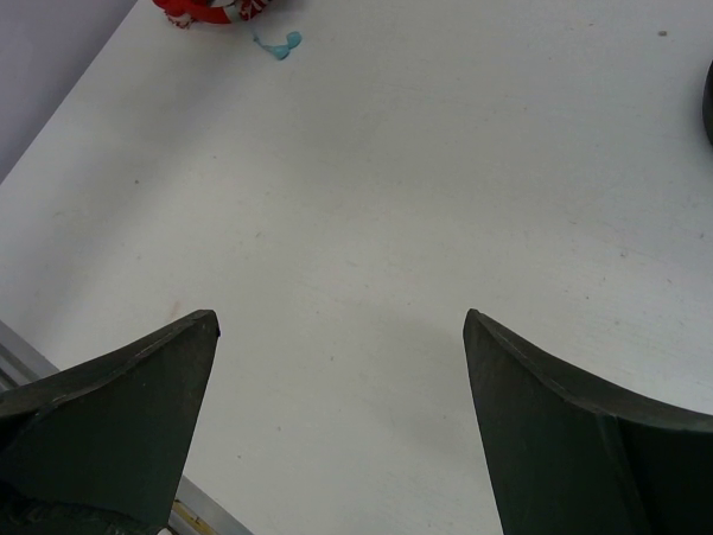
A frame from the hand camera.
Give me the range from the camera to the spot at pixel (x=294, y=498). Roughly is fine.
13 in.
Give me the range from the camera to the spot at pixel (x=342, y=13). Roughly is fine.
21 in.
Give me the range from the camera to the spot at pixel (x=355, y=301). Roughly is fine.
15 in.
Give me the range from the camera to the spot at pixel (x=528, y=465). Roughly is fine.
4 in.
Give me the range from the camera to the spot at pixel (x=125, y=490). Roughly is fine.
4 in.
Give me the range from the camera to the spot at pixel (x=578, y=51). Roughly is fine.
15 in.
